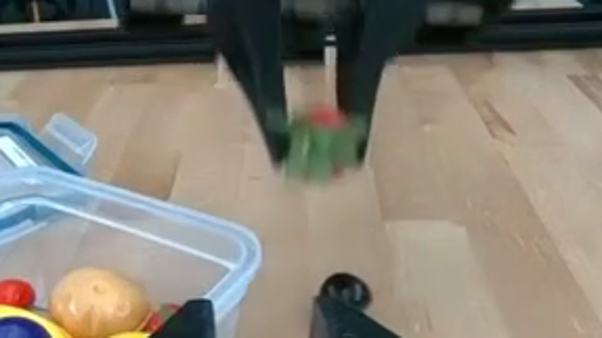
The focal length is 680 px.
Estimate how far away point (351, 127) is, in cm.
29.5
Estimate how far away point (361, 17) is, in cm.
30.4
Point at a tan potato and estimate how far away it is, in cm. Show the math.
Pixel: (97, 303)
Edge pixels: (70, 335), (129, 279)
Span in the image = √((129 - 70)² + (335 - 279)²) = 81 px
Physical span ≈ 3.9 cm
Distance = focal length · physical span / span in the image = 680 · 3.9 / 81 = 32.7 cm
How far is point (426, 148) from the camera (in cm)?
50.5
